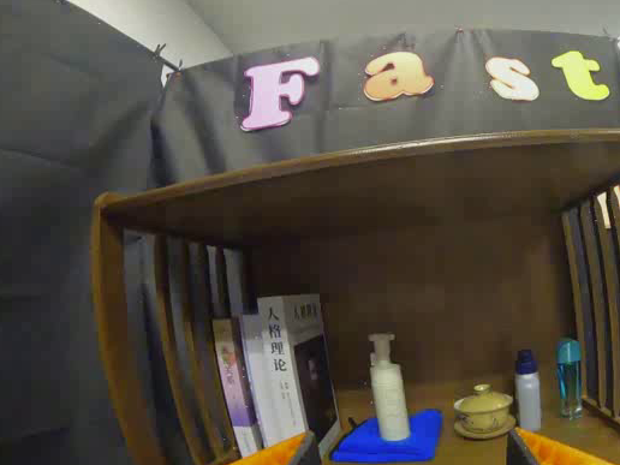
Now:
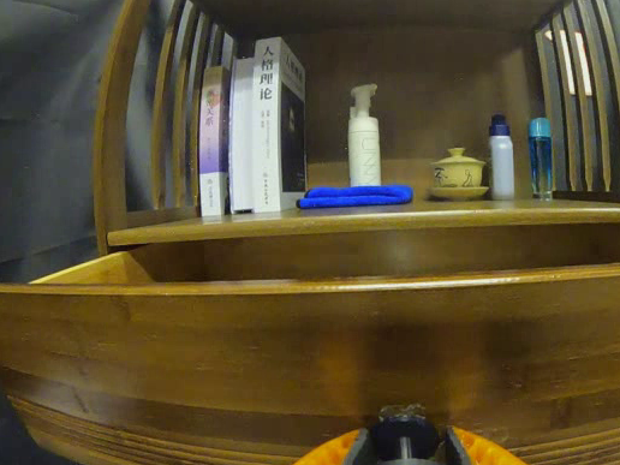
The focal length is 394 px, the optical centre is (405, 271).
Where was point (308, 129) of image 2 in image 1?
[332, 360]
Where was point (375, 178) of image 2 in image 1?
[402, 428]
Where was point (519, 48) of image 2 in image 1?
[545, 238]
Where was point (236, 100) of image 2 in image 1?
[251, 361]
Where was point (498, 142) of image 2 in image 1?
[524, 381]
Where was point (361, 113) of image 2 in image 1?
[382, 362]
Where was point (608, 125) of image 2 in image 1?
out of view
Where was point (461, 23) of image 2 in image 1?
[481, 218]
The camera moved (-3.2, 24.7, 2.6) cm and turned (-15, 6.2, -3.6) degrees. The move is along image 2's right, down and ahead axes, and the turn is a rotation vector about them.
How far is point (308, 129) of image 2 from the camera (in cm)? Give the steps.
Match in image 1: (332, 360)
Lens distortion: too large to triangulate
Estimated depth ≈ 59.6 cm
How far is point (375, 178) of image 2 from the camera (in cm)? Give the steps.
Match in image 1: (402, 428)
Lens distortion: too large to triangulate
Estimated depth ≈ 52.6 cm
